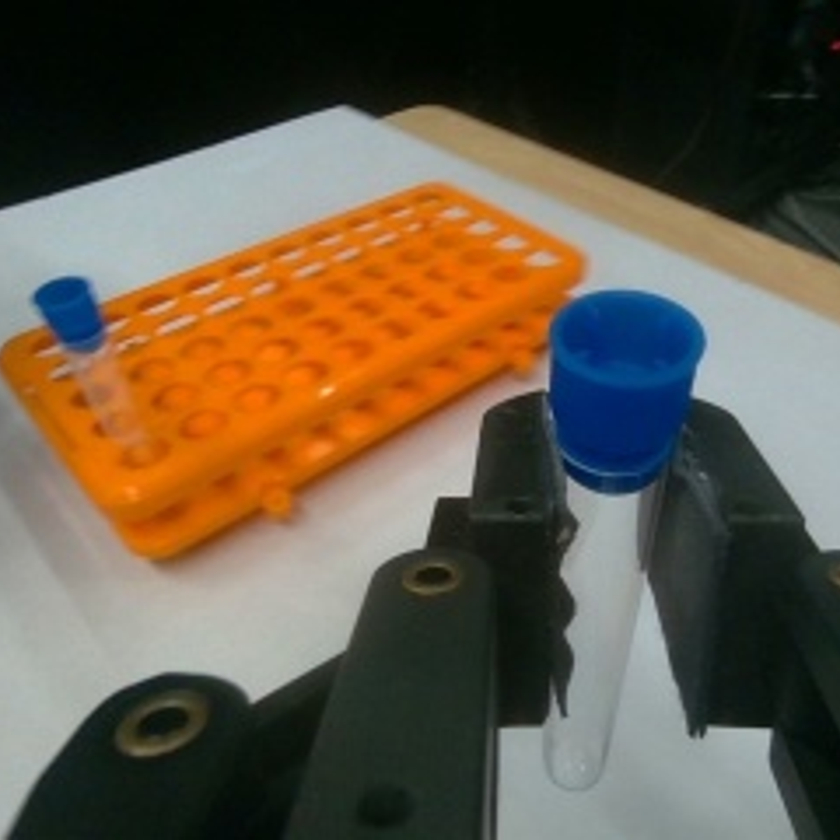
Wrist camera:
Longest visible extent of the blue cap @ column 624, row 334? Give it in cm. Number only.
2.1
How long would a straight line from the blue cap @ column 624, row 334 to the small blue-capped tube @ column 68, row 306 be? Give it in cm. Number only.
20.4
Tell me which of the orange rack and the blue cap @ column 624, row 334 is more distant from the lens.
orange rack
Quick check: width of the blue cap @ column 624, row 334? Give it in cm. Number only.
1.3
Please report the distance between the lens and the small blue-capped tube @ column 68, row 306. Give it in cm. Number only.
22.0
